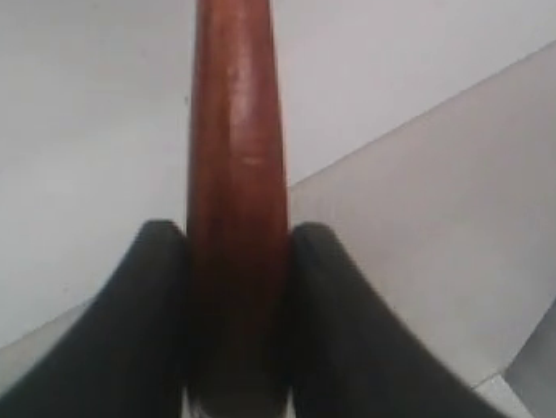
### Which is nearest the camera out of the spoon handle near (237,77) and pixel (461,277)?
the spoon handle near (237,77)

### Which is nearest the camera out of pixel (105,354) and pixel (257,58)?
pixel (105,354)

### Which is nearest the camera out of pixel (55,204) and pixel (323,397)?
pixel (323,397)

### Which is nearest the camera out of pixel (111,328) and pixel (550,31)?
pixel (111,328)

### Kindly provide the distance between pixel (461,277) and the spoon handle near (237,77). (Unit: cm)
roughly 69.4 centimeters

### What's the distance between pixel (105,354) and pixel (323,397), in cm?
roughly 2.2 centimeters

